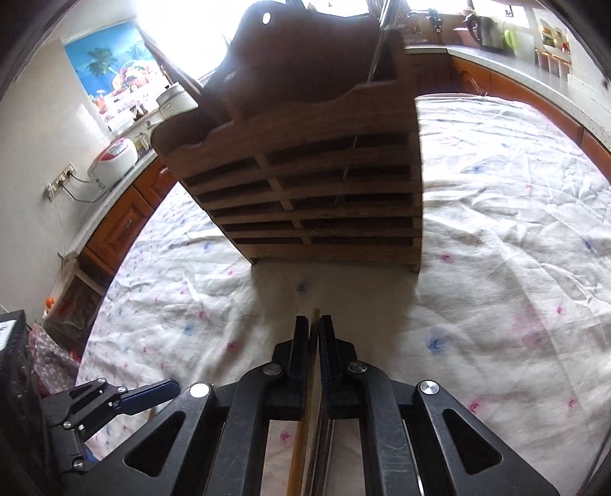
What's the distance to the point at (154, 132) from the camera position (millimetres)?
108 mm
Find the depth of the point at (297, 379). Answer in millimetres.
80 mm
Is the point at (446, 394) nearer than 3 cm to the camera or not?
no
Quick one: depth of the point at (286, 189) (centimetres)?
11.9 cm
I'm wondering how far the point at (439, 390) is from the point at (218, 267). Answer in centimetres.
20.4 cm
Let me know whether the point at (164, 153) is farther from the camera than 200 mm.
no
